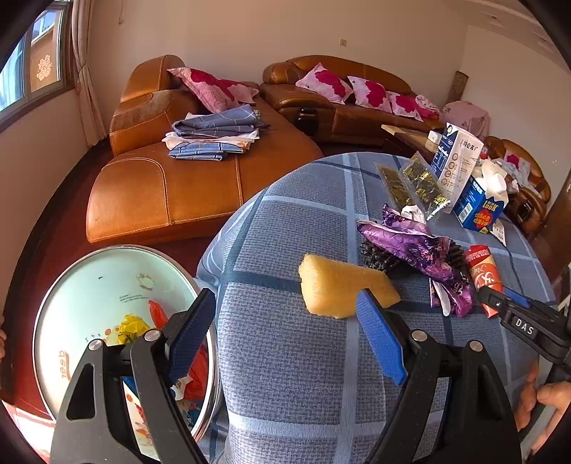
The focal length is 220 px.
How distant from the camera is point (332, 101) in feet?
5.446

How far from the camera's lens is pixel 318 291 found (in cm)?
12.4

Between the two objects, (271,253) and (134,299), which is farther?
(134,299)

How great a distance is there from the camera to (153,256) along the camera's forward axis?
0.189 meters

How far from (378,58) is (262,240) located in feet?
10.334

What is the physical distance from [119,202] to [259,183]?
1.677 feet

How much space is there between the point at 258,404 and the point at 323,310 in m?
0.073

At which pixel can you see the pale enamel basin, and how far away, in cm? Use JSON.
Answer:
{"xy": [107, 286], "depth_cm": 19.8}

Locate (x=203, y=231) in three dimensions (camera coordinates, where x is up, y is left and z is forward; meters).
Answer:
(0.011, 0.279, 0.710)

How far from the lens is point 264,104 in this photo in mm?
1474

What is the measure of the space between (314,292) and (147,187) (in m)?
0.741

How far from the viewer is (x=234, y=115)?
0.845 m

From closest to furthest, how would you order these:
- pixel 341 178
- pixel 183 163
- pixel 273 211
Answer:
pixel 273 211, pixel 341 178, pixel 183 163

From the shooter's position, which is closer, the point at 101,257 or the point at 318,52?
the point at 101,257

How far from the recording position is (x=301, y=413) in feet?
0.326

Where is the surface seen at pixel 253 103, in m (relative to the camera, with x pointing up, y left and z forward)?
(0.986, 0.243, 1.440)

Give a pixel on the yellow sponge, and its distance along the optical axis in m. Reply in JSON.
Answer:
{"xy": [343, 289], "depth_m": 0.130}

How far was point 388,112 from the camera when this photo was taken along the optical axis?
6.141 feet

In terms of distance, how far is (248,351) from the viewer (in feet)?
0.416
